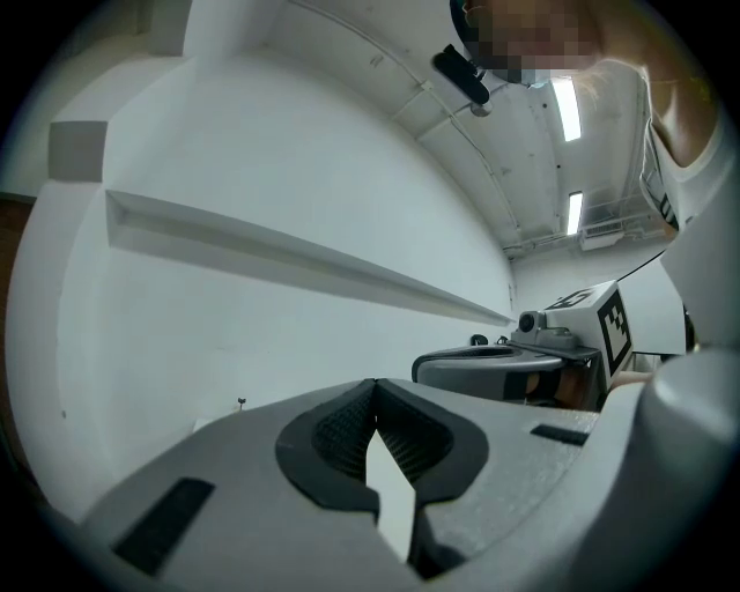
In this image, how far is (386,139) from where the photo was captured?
115.6 centimetres

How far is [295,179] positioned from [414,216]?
82.6 centimetres

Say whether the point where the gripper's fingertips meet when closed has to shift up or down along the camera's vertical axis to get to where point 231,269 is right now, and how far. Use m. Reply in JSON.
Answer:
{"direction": "up", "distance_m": 0.147}

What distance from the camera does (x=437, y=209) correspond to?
1.451 metres

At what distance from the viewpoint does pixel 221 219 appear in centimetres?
47.9

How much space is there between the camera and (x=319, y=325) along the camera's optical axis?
0.788 meters

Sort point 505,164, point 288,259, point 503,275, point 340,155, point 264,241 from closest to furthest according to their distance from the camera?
1. point 264,241
2. point 288,259
3. point 340,155
4. point 505,164
5. point 503,275

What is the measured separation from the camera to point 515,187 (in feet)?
6.715

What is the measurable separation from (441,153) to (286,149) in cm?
190.4

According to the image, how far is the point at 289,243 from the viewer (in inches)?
26.56

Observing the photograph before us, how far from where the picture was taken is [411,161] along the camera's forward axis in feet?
4.366

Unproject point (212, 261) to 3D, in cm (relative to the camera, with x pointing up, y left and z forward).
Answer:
(12.3, 62.6, 53.7)

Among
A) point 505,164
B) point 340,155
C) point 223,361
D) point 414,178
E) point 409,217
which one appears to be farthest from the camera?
point 505,164

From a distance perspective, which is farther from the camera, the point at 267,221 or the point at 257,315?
the point at 257,315

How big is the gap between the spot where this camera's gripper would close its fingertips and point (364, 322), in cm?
84.8

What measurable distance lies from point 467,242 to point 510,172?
4.847 ft

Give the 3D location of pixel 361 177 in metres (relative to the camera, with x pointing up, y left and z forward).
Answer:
(0.669, 0.064, 0.899)

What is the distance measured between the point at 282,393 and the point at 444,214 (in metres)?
1.831

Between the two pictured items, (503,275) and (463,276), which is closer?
(463,276)

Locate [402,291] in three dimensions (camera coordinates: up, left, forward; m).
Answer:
(0.010, -0.209, 1.186)

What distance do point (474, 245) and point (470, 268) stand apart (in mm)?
488

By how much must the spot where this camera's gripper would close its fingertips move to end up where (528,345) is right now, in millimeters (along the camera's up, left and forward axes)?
(5, -139, 18)

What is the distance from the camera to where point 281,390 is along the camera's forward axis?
2.077ft

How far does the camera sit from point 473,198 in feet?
7.433

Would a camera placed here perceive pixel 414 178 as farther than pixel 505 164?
No

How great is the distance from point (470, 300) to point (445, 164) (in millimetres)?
1715

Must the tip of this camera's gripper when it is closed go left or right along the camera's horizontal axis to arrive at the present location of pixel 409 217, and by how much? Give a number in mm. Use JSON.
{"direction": "right", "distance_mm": 249}
